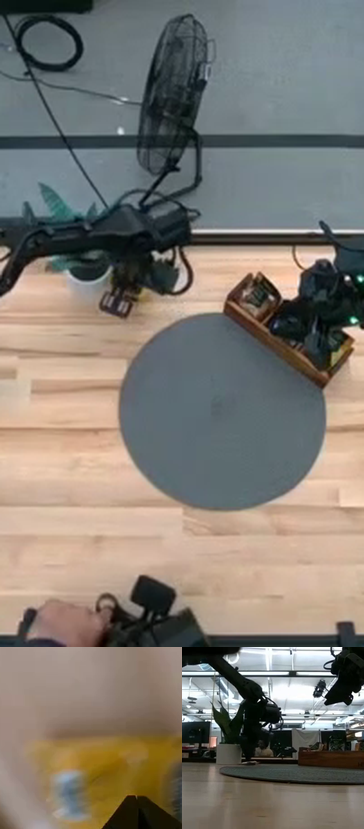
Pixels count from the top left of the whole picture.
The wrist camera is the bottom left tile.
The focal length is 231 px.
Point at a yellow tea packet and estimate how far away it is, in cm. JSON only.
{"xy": [100, 783], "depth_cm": 11.1}
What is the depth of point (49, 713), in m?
0.109
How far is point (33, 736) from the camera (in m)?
0.116
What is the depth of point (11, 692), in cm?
10.6
